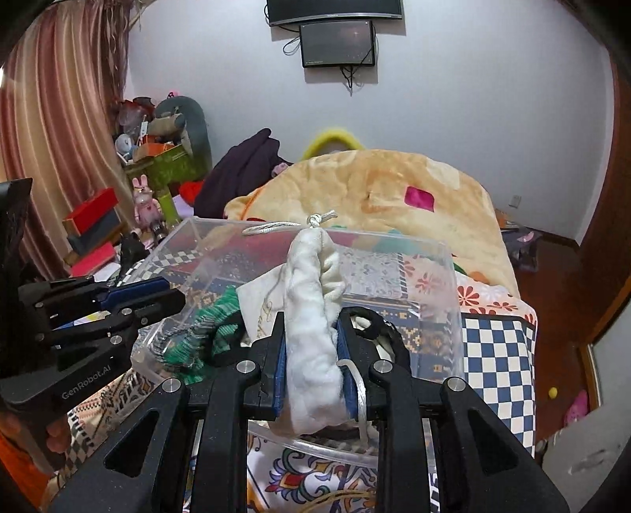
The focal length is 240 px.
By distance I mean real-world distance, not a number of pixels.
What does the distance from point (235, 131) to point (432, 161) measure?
4.328 feet

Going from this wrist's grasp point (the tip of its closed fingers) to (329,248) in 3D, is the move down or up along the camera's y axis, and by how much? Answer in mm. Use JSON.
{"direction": "up", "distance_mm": 43}

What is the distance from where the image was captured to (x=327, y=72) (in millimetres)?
1067

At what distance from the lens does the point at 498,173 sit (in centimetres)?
112.4

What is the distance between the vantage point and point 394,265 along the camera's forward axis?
196mm

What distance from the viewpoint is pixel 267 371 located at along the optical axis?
0.075m

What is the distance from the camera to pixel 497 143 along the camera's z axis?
1007 mm

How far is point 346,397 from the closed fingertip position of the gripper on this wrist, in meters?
0.059

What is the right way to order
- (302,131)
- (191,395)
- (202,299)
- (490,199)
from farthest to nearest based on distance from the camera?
(302,131) → (490,199) → (202,299) → (191,395)

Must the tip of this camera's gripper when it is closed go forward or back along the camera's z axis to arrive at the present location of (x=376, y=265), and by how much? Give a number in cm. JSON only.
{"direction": "forward", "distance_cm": 7.3}

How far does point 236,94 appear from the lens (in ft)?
4.112

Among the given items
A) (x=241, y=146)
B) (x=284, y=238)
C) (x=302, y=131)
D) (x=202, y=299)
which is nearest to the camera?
(x=284, y=238)

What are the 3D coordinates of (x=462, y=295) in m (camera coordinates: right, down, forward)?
(0.194, 0.043, 0.261)

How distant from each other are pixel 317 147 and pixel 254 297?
1421mm

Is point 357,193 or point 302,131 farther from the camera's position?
point 302,131

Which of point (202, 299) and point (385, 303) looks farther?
point (202, 299)

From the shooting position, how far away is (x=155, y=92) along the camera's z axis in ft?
4.212

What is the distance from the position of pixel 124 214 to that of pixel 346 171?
5.097 ft

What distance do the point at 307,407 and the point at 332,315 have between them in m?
0.044

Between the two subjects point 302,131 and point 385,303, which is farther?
point 302,131

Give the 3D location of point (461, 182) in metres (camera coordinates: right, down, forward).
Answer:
(0.462, -0.238, 0.606)

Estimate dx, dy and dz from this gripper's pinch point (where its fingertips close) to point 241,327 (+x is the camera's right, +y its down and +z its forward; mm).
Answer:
(-50, 11, 39)

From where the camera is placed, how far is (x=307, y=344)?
0.087 metres

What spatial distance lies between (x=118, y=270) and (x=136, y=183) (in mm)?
442

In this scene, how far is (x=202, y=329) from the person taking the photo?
17.4 cm

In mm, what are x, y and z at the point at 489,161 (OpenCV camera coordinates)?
(1122, -617, 1107)

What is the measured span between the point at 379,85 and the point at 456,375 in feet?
4.721
